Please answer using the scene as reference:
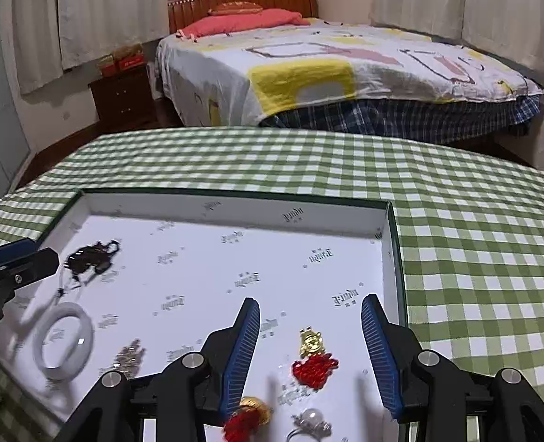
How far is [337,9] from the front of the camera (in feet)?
6.513

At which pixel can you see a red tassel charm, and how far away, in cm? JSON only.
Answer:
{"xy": [244, 428], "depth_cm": 12.0}

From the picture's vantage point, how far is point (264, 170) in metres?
0.348

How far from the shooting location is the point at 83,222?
0.285 meters

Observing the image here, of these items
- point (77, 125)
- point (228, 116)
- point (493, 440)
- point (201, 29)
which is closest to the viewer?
point (493, 440)

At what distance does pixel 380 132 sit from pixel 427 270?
0.470 m

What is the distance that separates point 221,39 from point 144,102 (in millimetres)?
991

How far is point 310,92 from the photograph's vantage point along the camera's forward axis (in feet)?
1.628

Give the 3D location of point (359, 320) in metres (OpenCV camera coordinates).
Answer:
(0.056, 0.064, 0.172)

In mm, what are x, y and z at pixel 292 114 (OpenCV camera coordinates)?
(34, -194, 498)

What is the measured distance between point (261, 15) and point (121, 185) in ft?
6.598

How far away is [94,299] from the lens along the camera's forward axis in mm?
205

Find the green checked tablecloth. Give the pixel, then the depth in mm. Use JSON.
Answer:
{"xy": [518, 271], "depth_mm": 177}

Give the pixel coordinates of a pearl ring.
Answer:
[308,431]

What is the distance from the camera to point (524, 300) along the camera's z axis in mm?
156

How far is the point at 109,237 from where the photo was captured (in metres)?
0.261

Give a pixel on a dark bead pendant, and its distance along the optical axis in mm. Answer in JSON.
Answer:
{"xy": [90, 260], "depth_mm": 229}

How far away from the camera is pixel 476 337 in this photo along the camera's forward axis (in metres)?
0.145

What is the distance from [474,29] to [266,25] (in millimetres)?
1361

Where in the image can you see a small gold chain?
(130, 356)

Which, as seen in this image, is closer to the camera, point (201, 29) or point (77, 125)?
point (201, 29)

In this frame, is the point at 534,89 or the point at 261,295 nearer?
the point at 261,295

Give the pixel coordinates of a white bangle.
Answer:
(64,342)
